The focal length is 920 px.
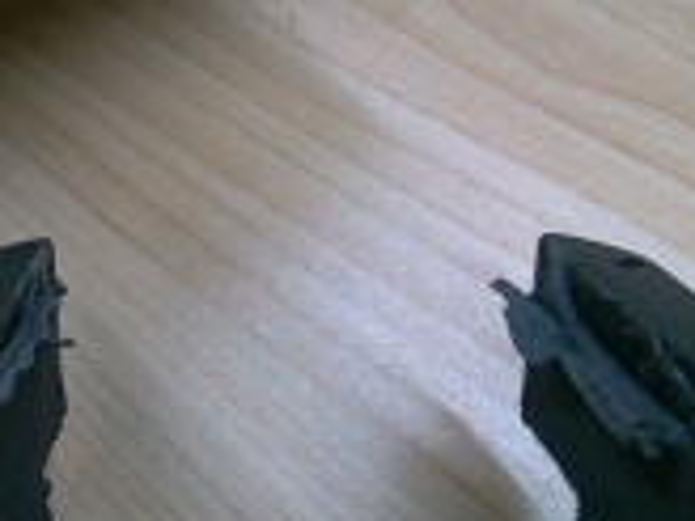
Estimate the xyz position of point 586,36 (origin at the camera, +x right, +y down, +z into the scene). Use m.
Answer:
(0.039, -0.037, 0.157)

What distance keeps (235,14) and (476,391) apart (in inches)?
2.88

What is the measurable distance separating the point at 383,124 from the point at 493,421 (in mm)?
48

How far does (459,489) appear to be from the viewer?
11.6cm

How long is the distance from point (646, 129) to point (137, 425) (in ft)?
0.293

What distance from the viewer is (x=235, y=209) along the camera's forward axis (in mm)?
132

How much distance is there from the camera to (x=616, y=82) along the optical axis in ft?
0.500

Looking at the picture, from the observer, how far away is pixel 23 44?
14.2 centimetres

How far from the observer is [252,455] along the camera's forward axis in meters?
0.114

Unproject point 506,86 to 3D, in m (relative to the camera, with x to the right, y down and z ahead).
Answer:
(0.024, -0.027, 0.149)

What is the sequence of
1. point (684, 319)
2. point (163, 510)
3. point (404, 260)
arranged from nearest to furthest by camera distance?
point (684, 319)
point (163, 510)
point (404, 260)

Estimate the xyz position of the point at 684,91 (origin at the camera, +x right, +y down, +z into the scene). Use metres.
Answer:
(0.052, -0.027, 0.153)

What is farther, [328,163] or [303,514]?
[328,163]

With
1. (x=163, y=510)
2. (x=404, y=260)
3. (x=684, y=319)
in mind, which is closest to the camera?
(x=684, y=319)

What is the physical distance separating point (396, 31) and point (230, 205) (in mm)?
44

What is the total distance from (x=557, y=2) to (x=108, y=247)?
0.087 meters

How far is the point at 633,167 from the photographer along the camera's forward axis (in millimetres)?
144

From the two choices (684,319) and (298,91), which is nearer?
(684,319)

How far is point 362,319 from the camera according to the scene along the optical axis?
0.411 feet

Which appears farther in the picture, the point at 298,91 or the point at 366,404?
the point at 298,91

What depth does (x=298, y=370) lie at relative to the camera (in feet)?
0.395

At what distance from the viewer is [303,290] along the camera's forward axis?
12.6 centimetres

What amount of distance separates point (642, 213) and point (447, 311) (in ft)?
0.112
